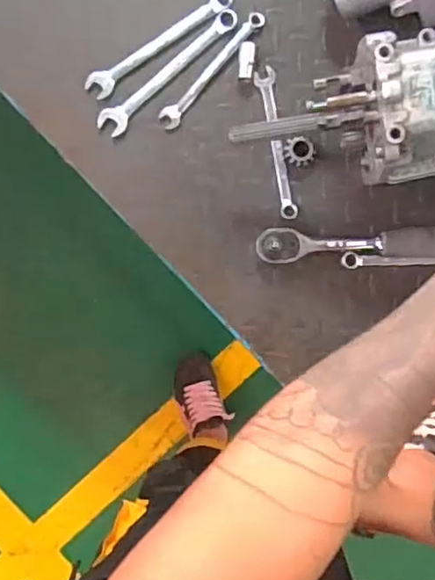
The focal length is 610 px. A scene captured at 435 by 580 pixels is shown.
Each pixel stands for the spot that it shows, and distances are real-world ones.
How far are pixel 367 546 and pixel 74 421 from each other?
92.4 cm

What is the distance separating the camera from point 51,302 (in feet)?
4.991

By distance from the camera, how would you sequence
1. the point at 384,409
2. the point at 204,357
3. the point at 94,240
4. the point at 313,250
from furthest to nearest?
the point at 94,240, the point at 204,357, the point at 313,250, the point at 384,409

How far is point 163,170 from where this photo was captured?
0.706m

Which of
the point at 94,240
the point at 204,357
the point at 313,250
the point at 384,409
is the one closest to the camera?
the point at 384,409

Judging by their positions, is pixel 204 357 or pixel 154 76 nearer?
pixel 154 76

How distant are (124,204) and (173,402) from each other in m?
0.764

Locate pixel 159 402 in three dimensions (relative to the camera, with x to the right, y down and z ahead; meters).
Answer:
(-0.136, 0.264, 1.448)

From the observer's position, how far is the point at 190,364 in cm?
135.7

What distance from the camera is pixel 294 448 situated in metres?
0.303

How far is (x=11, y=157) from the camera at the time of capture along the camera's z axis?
148.9 cm

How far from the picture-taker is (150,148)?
0.702m

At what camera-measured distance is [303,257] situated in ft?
2.302

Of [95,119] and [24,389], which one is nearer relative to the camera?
[95,119]

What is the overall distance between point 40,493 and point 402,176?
1.194m

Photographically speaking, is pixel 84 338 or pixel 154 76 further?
pixel 84 338

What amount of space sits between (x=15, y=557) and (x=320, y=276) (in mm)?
1124

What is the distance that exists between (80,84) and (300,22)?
265 millimetres

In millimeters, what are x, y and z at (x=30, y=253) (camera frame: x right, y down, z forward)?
(-458, -89, 1514)

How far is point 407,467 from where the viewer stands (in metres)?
0.592

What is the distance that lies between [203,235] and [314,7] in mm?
297

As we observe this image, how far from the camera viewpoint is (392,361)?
31.7cm

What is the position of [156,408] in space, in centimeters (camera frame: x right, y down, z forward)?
(-14.2, 27.6, 144.5)
